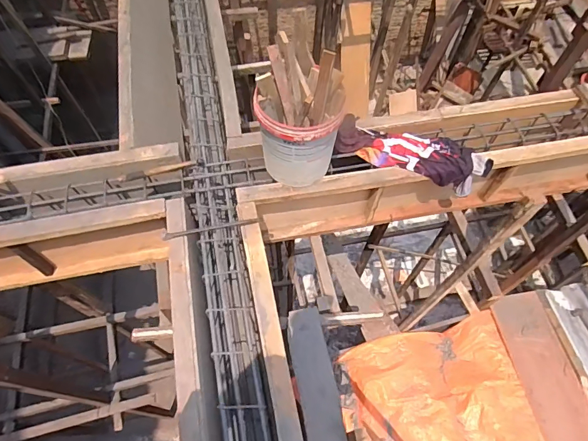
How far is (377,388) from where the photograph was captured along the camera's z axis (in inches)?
99.18

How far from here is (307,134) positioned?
1.278m

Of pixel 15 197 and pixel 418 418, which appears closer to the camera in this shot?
pixel 15 197

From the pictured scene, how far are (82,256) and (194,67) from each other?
1141mm

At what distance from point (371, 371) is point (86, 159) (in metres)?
2.055

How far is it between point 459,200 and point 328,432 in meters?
1.233

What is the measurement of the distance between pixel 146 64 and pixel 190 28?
0.482 metres

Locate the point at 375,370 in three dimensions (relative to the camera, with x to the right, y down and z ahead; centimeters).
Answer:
(52.4, 96.8, 258.6)

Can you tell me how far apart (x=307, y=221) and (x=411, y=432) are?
1.497 metres

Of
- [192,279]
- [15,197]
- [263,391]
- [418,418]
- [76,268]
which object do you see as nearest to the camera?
[263,391]

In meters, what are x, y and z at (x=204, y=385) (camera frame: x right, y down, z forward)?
(-0.288, 0.531, 1.289)

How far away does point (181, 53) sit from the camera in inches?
81.88

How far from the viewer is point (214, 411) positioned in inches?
50.25

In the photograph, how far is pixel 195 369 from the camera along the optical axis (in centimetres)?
126.0

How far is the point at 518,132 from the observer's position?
186.2 centimetres

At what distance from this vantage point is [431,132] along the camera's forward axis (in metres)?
1.777

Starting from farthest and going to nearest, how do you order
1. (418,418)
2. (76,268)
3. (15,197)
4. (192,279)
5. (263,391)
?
(418,418)
(76,268)
(15,197)
(192,279)
(263,391)

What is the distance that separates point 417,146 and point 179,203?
100.7 centimetres

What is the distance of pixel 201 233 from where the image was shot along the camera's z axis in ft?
5.072

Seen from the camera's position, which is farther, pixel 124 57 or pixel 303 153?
pixel 124 57

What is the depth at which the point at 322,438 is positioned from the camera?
1.521 metres

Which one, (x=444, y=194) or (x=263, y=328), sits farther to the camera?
(x=444, y=194)

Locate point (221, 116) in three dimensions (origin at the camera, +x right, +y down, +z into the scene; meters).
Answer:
(-0.327, -0.472, 1.810)
